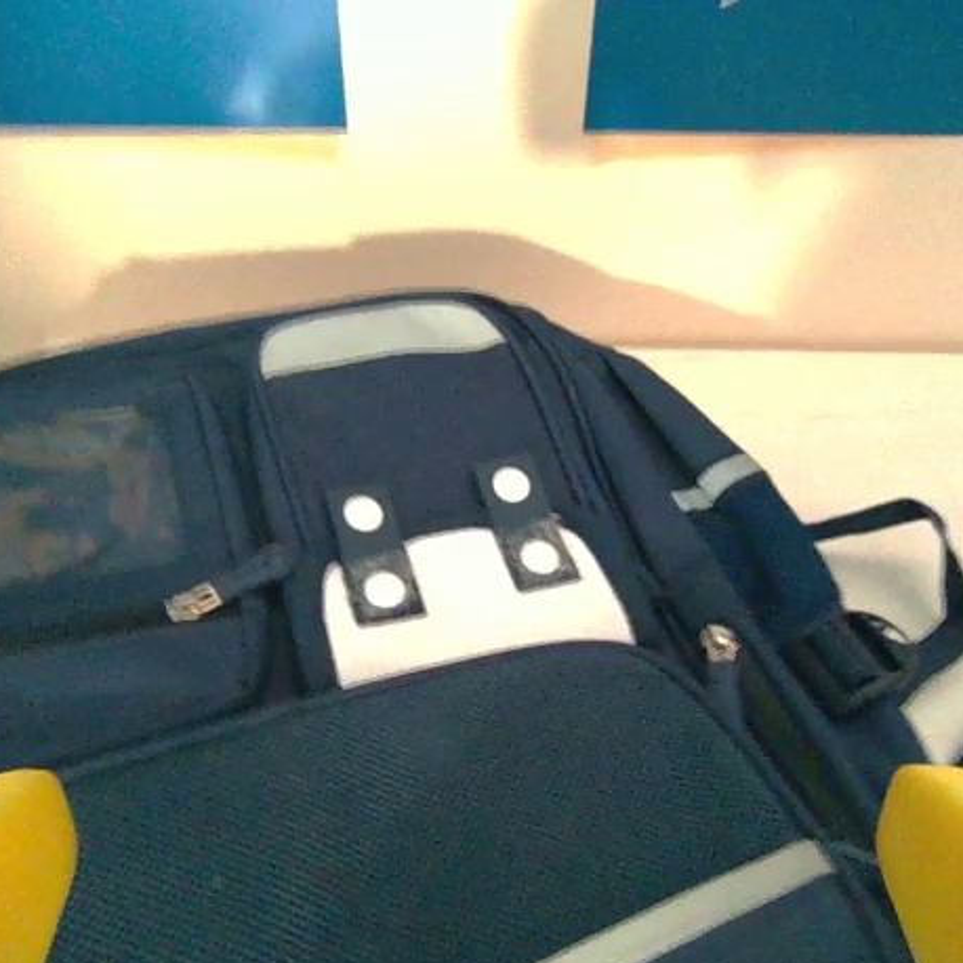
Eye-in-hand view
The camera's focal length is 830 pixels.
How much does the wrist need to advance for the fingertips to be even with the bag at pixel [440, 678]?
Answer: 13.8 cm.
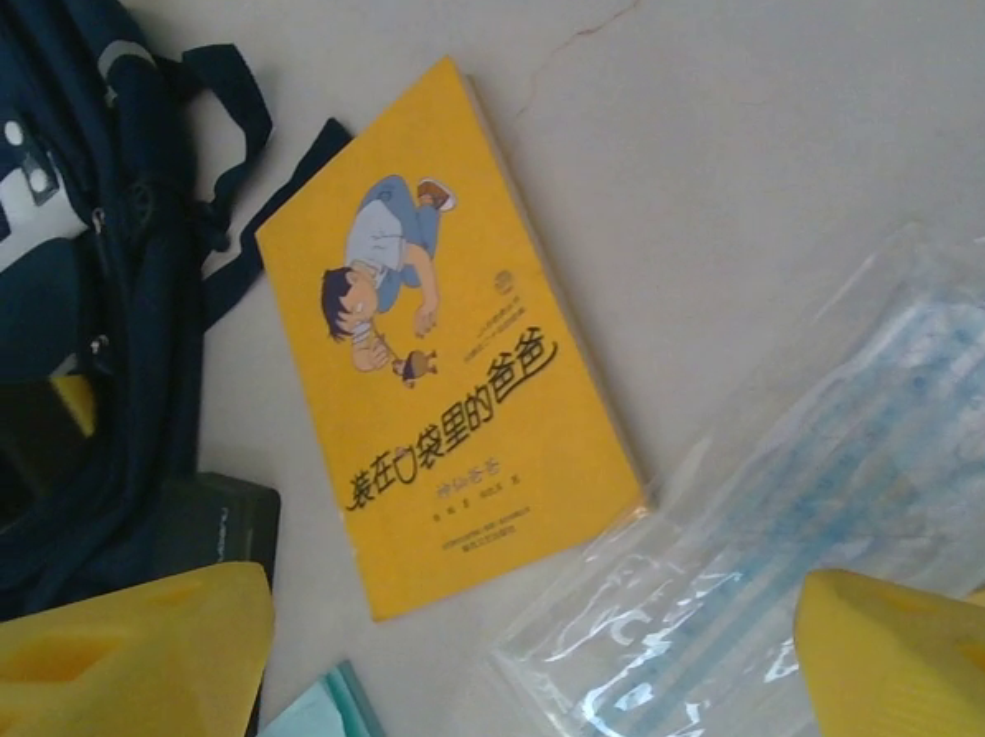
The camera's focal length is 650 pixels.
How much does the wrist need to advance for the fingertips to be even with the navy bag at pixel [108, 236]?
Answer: 29.5 cm.
